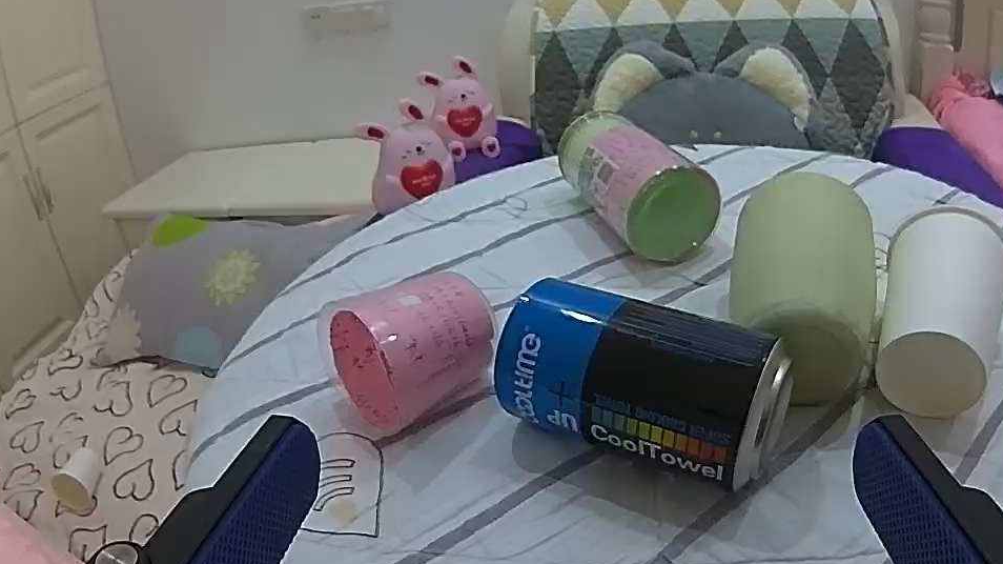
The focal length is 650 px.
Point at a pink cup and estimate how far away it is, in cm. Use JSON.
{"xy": [408, 346], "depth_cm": 25.9}
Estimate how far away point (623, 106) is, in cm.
103.2
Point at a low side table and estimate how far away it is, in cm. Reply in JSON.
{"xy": [248, 178], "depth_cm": 135.1}
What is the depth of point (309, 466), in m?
0.10
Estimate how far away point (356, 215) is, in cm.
111.4
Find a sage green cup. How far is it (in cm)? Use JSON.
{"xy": [800, 288], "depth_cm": 26.2}
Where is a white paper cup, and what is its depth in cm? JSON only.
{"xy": [943, 320], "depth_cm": 23.6}
